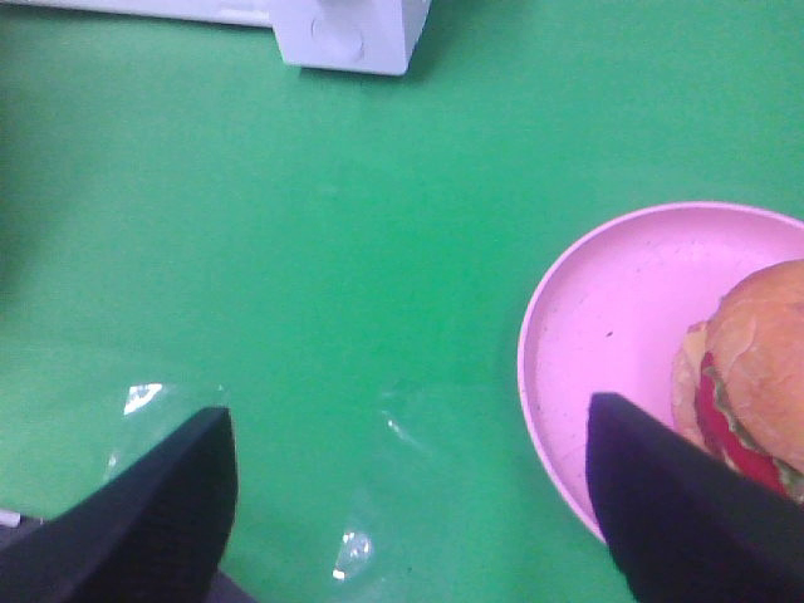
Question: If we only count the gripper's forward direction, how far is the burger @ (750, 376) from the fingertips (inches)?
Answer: approx. 5.0in

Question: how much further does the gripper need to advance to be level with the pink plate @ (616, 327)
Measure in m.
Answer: approx. 0.220m

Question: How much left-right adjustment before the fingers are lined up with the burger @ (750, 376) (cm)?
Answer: 14.7cm to the right

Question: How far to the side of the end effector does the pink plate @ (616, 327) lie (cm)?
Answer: 12.6cm to the right

